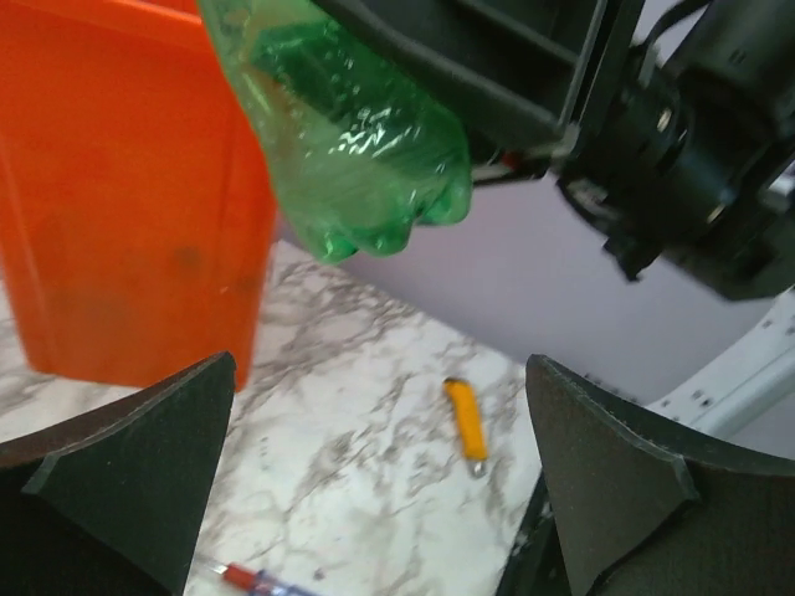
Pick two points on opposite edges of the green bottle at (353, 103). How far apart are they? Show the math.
Real span ≈ 4.6 cm
Edges: (261, 141), (411, 80)
Apparent span = √((411 - 261)² + (141 - 80)²) = 162 px
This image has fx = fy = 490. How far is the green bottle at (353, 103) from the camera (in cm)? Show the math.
Distance from the camera = focal length · real span / apparent span = 490 · 4.6 / 162 = 13.9 cm
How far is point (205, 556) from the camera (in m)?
0.406
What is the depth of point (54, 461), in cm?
7.2
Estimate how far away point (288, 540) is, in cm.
43.6
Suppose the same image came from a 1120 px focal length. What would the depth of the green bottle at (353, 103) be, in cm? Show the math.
Distance from the camera = focal length · real span / apparent span = 1120 · 4.6 / 162 = 31.8 cm
